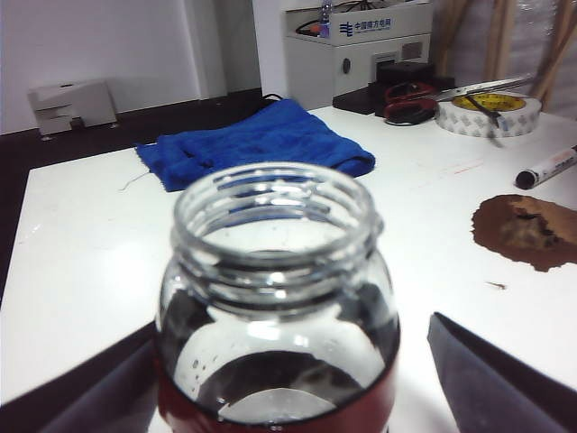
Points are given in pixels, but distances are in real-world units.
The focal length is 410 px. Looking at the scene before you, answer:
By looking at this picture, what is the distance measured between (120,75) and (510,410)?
13.018ft

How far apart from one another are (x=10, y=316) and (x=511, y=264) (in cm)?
33.0

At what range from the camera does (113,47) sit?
341.1 centimetres

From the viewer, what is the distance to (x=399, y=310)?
0.806 ft

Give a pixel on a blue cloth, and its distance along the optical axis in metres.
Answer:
(253,143), 0.423 metres

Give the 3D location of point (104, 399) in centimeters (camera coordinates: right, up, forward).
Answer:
(-3.4, -3.3, 7.5)

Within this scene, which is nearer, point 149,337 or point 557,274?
point 149,337

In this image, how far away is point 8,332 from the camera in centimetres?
25.1

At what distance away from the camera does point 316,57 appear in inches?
72.41

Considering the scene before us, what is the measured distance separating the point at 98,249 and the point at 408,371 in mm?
248

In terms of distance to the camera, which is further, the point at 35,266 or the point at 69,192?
the point at 69,192

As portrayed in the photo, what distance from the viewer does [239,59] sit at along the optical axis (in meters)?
3.997

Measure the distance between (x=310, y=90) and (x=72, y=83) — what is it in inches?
93.26

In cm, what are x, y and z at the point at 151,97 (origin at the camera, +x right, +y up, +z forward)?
(-128.3, 106.6, 372.8)

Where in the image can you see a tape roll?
(512, 123)

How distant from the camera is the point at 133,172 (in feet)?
1.505

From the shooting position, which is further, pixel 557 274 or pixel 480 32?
pixel 480 32

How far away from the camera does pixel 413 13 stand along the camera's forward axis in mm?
1859

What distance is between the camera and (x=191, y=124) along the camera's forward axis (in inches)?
126.47

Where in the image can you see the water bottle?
[275, 298]
